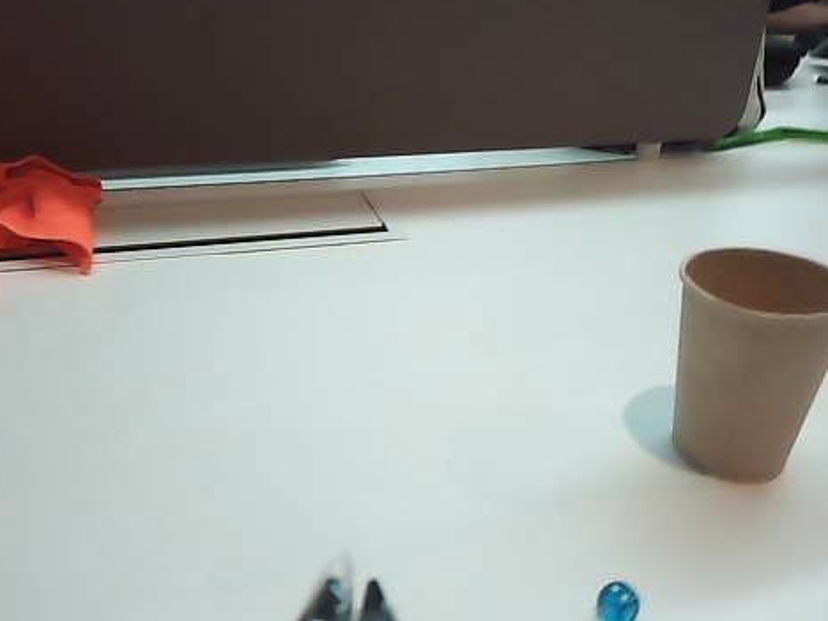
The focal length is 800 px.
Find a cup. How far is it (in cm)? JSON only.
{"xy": [752, 367], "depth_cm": 33.7}
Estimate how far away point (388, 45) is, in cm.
68.5
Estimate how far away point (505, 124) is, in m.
0.752
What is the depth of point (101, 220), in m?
0.623
